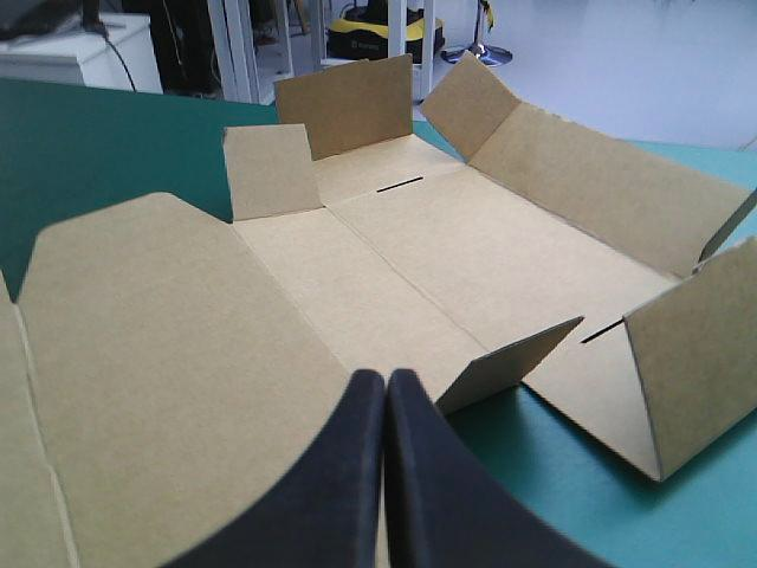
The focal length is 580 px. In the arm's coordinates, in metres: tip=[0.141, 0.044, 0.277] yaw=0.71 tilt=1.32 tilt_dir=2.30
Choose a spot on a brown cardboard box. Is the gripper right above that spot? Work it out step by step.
Brown cardboard box: pixel (182, 348)
Spot straight below the gripper: below the image
Offset right in the image ≈ -0.148 m
Offset up in the image ≈ 0.218 m
Image right, in the arm's axes = (cos(yaw), sin(yaw)) = (cos(0.71), sin(0.71)) = (0.758, 0.652)
Image up, in the arm's axes = (-sin(yaw), cos(yaw)) = (-0.652, 0.758)
Move = offset right × image right + offset up × image up = -0.148 × (0.758, 0.652) + 0.218 × (-0.652, 0.758) = (-0.254, 0.069) m
Goal = tip + move = (0.141, 0.044) + (-0.254, 0.069) = (-0.113, 0.113) m
Distance to move = √((-0.254)² + 0.069²) = 0.263 m
Lined up (within 0.02 m)? 0.263 ≥ 0.02, so no
